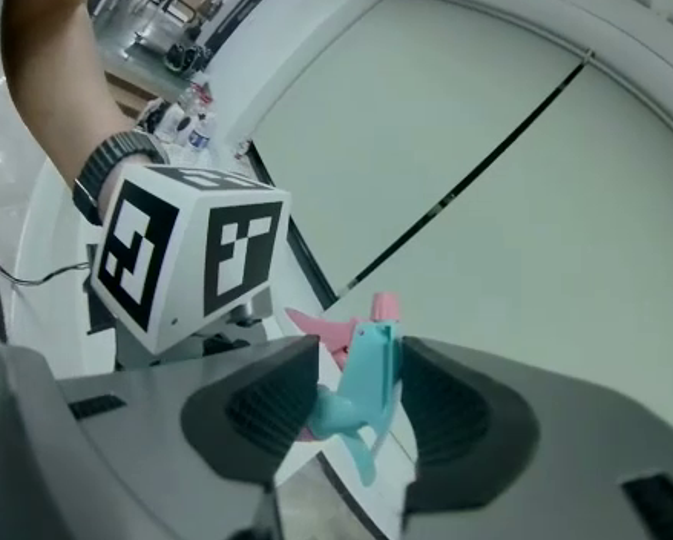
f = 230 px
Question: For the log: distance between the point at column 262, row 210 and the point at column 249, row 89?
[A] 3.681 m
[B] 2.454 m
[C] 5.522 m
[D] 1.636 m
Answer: B

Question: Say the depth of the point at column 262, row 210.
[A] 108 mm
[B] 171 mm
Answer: A

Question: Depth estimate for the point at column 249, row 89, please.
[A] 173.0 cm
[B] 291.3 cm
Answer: A

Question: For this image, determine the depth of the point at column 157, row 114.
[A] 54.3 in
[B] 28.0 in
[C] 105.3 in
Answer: A

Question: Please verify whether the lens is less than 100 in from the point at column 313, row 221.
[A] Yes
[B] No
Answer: A

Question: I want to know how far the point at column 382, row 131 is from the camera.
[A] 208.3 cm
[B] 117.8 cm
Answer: B

